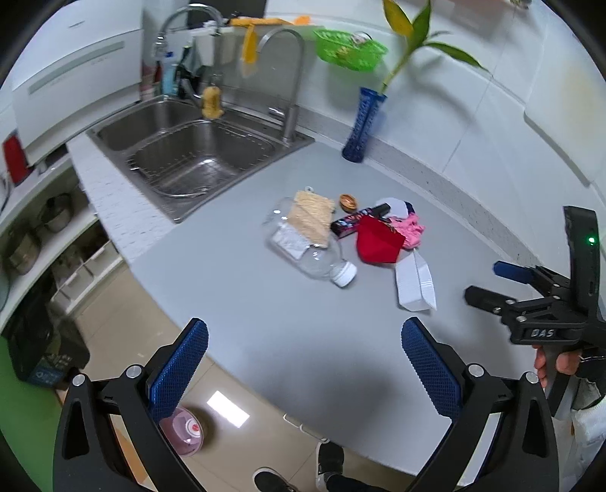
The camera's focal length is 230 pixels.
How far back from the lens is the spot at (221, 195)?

359 mm

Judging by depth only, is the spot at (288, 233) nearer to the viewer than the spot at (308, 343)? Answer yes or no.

no

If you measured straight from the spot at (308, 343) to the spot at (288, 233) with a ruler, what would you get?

150 mm

